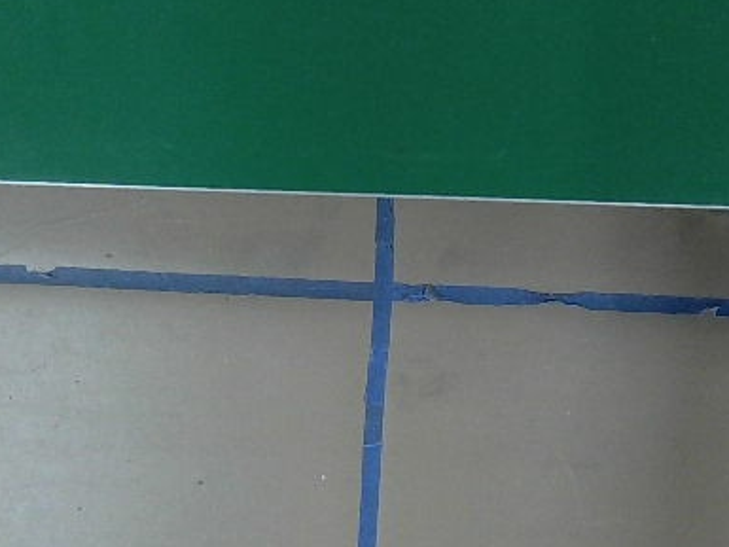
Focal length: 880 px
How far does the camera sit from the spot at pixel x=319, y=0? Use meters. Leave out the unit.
0.386

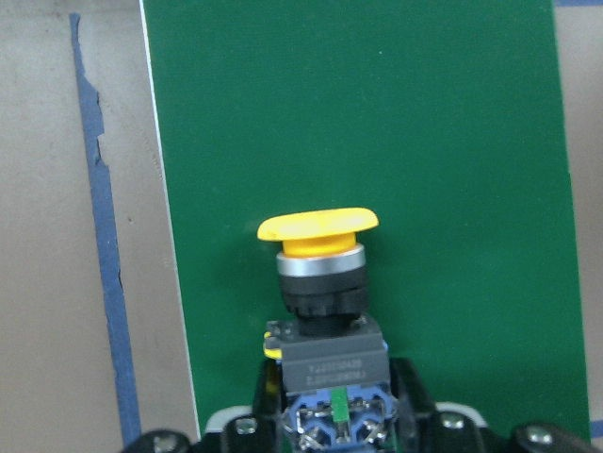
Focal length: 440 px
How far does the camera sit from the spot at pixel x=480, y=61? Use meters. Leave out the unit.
0.158

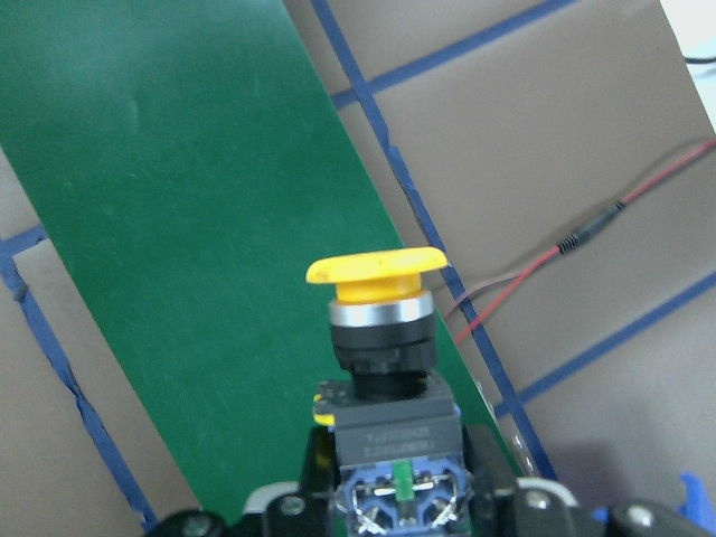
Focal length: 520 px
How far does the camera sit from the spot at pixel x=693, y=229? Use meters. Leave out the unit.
0.378

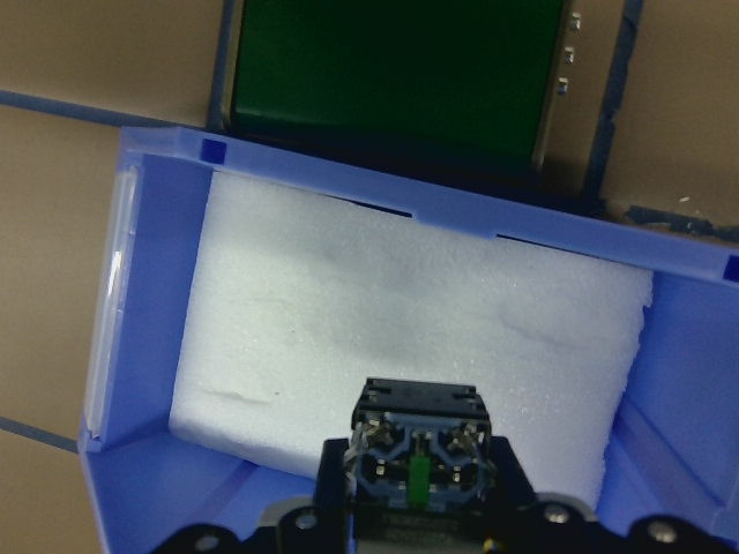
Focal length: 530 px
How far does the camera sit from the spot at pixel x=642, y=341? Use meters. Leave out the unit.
0.288

